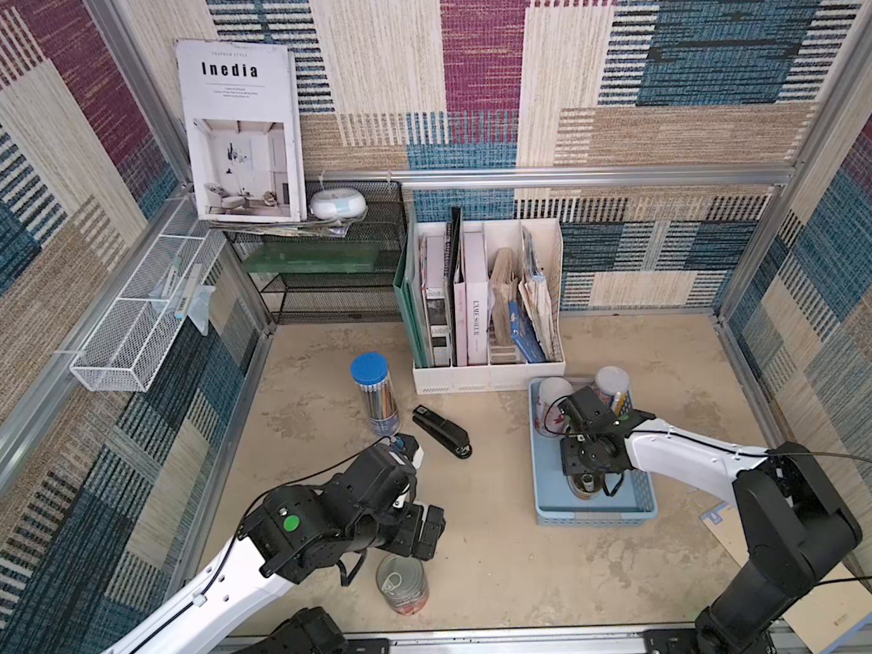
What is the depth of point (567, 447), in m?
0.856
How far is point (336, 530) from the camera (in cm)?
46.9
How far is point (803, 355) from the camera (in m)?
0.983
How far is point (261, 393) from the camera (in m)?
1.094
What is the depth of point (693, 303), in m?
1.260
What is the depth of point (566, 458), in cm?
85.0
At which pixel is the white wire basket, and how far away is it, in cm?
(152, 309), 76.6 cm
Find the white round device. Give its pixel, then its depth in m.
(332, 203), 0.874 m
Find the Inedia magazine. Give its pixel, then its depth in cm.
(247, 160), 79.8 cm
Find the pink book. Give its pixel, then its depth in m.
(473, 331), 1.013 m
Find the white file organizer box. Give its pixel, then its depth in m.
(490, 297), 0.957 m
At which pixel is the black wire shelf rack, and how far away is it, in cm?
(334, 271), 94.2 cm
